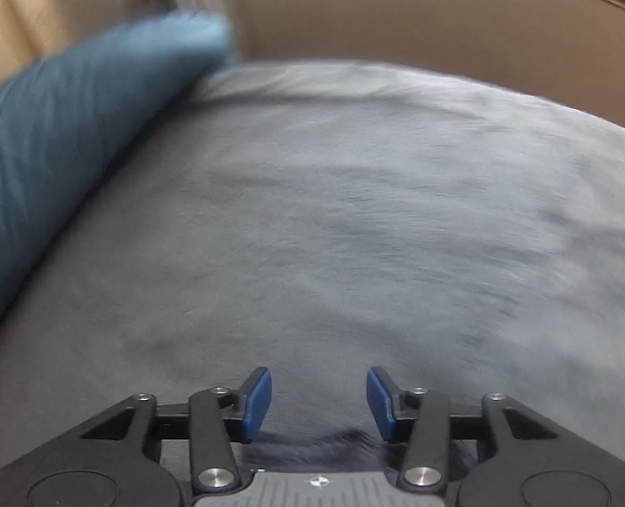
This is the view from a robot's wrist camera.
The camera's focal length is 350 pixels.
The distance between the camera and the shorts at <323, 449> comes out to 0.191 meters.
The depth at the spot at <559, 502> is 0.040 meters.
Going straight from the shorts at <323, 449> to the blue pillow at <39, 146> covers 0.447 meters.
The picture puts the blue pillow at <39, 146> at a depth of 0.326 meters.
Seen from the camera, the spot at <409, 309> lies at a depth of 0.261 meters.
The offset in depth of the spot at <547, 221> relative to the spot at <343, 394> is 0.056 meters.
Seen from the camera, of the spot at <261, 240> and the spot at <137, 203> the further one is the spot at <137, 203>.
